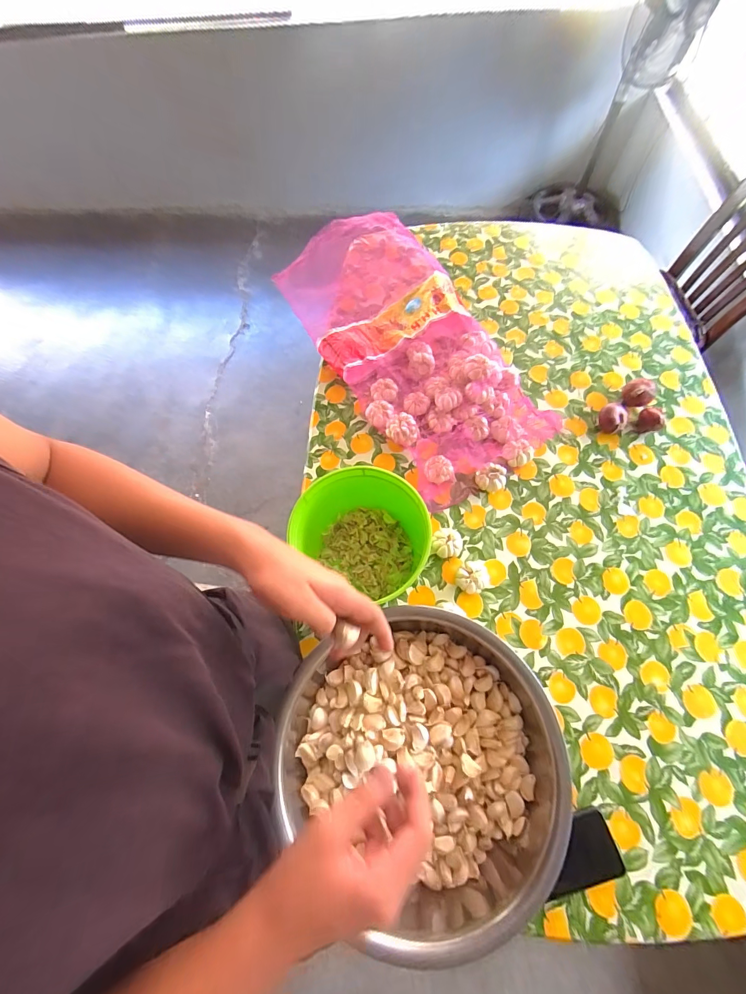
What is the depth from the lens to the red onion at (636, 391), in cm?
80.5
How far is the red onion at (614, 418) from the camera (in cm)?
78.4
